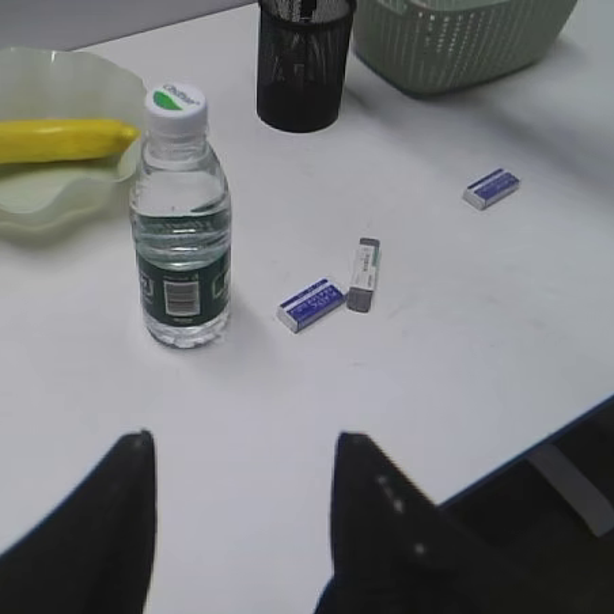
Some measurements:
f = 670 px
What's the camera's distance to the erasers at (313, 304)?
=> around 0.454 m
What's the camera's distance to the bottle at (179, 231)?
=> around 0.364 m
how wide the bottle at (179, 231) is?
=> around 0.056 m
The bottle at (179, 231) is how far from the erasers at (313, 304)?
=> around 0.129 m
